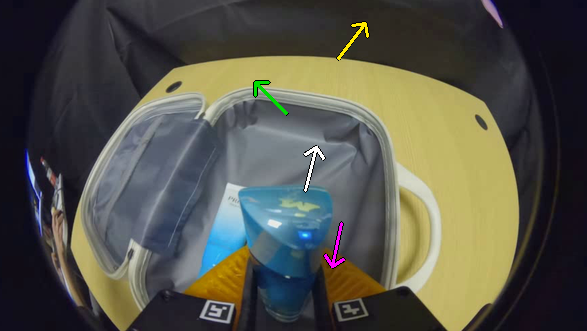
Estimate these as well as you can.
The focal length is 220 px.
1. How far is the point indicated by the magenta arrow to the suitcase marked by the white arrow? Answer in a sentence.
A string stretched from the point indicated by the magenta arrow to the suitcase marked by the white arrow would measure 200 mm.
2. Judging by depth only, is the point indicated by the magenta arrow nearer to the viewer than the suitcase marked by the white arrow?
Yes.
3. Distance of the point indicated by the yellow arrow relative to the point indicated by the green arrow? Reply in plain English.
Straight-line distance, the point indicated by the green arrow to the point indicated by the yellow arrow: 347 mm.
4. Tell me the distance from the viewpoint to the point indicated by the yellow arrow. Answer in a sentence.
The distance from the camera to the point indicated by the yellow arrow is 446 mm.
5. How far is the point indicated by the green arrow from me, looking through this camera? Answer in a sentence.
The distance between the lens and the point indicated by the green arrow is 468 mm.
